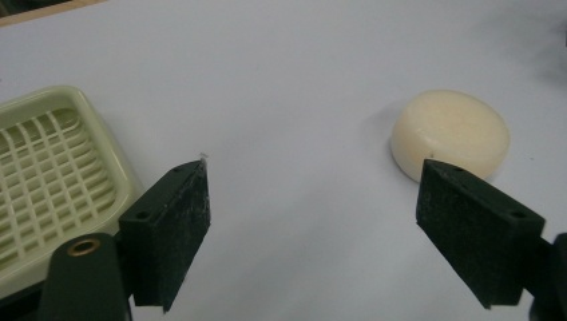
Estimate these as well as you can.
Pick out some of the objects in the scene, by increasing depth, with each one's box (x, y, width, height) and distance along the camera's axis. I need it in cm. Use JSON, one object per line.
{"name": "light green plastic basket", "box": [0, 86, 140, 212], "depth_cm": 16.7}
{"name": "round cream-colored object", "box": [390, 90, 119, 92], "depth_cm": 17.2}

